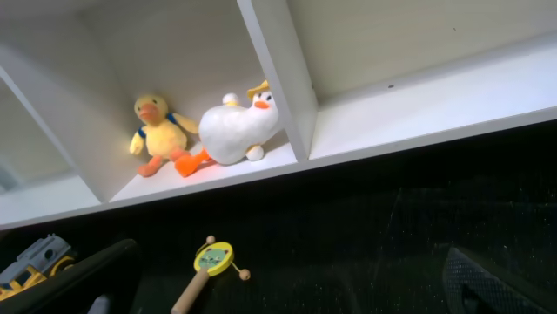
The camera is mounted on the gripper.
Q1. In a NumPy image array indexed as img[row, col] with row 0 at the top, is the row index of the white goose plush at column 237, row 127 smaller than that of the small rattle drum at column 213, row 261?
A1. Yes

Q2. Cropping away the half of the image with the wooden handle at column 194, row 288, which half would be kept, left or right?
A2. Right

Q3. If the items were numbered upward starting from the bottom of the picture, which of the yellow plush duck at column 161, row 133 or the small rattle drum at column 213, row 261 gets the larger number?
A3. The yellow plush duck

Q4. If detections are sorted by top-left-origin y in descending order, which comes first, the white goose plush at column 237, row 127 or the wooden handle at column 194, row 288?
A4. The wooden handle

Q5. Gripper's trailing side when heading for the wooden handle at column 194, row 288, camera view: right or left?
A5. Right

